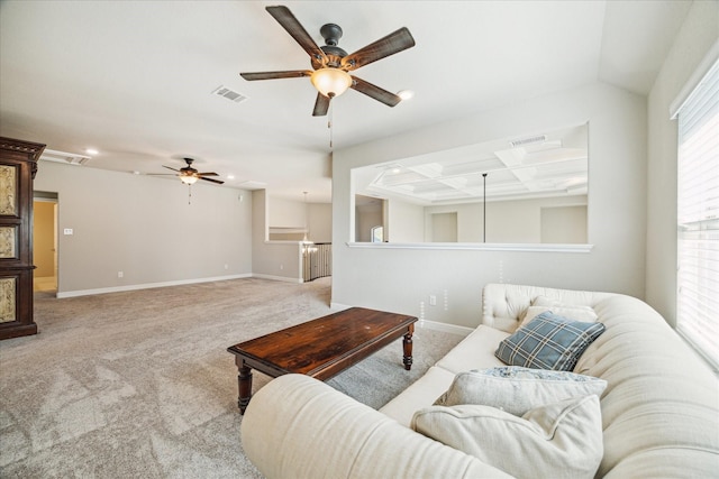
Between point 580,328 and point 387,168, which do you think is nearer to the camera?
point 580,328

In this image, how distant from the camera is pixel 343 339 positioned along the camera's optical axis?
6.62ft

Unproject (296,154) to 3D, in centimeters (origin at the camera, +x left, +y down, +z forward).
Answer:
(106, -143, 482)

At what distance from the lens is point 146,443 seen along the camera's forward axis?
5.27 feet

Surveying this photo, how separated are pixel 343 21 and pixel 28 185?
164 inches

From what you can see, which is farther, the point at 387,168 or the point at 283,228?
the point at 283,228

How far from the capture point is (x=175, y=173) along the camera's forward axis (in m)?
5.99

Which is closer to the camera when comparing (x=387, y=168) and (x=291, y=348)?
(x=291, y=348)

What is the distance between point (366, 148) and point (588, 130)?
2.52 metres

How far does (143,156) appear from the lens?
189 inches

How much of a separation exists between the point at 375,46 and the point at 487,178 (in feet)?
17.7

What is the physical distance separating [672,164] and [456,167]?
3634 mm

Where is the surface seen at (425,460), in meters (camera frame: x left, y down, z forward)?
(-0.13, 0.44, 0.58)

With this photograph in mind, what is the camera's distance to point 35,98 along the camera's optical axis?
111 inches

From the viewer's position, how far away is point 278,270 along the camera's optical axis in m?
7.68

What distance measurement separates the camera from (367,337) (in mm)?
2059

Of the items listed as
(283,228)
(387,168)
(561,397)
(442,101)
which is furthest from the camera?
(283,228)

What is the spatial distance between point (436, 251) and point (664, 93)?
7.43 ft

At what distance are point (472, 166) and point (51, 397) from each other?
19.0ft

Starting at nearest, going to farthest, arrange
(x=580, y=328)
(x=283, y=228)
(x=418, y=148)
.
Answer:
(x=580, y=328) → (x=418, y=148) → (x=283, y=228)

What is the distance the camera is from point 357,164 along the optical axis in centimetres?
426

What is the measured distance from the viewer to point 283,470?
2.36 feet

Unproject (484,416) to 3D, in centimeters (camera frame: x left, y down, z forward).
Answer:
(-30, 43, 69)
